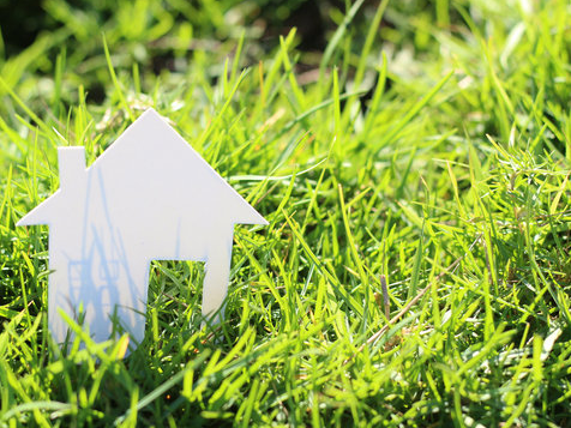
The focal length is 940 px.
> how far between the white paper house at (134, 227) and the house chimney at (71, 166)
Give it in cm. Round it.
3cm.
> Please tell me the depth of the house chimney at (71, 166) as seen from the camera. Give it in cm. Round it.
30cm.
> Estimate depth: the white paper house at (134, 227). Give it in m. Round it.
0.31m.
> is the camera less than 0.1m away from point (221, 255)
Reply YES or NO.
NO.
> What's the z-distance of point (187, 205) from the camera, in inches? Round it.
12in.
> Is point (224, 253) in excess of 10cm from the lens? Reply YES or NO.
YES.
